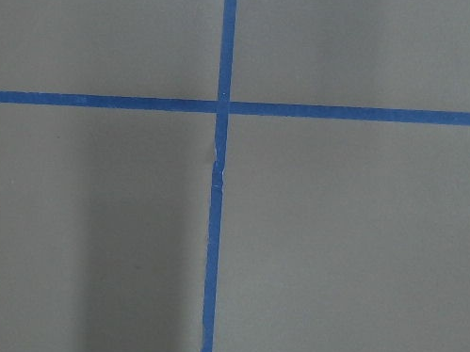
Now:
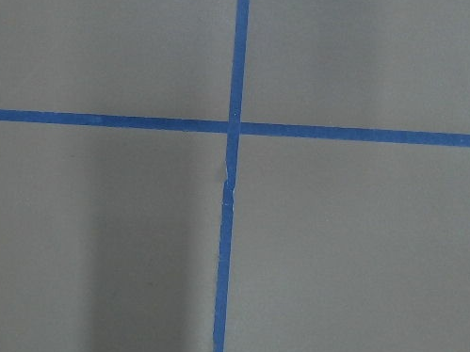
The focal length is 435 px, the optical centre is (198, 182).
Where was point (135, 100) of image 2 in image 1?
[121, 79]
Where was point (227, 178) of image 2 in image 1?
[216, 159]
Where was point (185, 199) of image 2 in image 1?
[173, 180]
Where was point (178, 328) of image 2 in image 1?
[167, 313]
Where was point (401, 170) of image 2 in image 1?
[394, 150]
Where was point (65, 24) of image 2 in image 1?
[49, 2]
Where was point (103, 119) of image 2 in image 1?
[89, 99]
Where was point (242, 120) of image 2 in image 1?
[232, 99]
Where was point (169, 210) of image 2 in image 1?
[157, 192]
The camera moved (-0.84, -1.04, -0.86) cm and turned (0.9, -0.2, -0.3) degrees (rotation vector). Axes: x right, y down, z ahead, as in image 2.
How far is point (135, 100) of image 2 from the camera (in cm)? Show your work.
Same point in image 1: (121, 79)
Lens distortion: small
With the camera's turn undone = (121, 79) rotated by (-0.9, 0.2, 0.3) degrees = (123, 86)
Disparity in y = 86 − 100 = -14 px
Pixels from centre = 86 − 182 = -96 px
Depth = (focal length × move down − pixels from centre × move ahead) / disparity = (435 × (-1.04) − (-96) × (-0.86)) / (-14) = (-452.4 − 82.56) / (-14) = -534.96 / (-14) = 38.2 cm
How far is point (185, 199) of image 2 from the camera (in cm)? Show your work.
Same point in image 1: (173, 180)
Lens distortion: small
With the camera's turn undone = (173, 180) rotated by (-0.9, 0.2, 0.3) degrees = (175, 187)
Disparity in y = 187 − 199 = -12 px
Pixels from centre = 187 − 182 = 5 px
Depth = (focal length × move down − pixels from centre × move ahead) / disparity = (435 × (-1.04) − 5 × (-0.86)) / (-12) = (-452.4 − (-4.3)) / (-12) = -448.1 / (-12) = 37.3 cm
